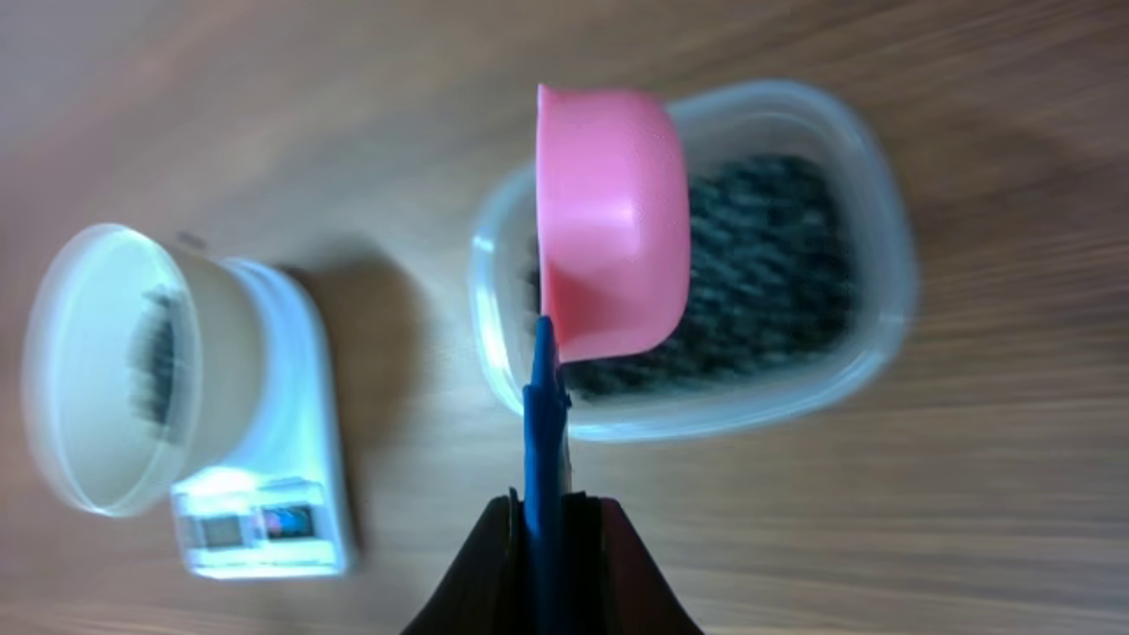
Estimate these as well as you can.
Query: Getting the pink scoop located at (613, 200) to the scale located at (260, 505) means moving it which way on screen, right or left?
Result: Left
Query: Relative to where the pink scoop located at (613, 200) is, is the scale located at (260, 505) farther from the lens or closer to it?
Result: Farther
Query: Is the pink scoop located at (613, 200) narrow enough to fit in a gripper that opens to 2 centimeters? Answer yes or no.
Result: No
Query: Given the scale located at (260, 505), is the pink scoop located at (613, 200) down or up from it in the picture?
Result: Up
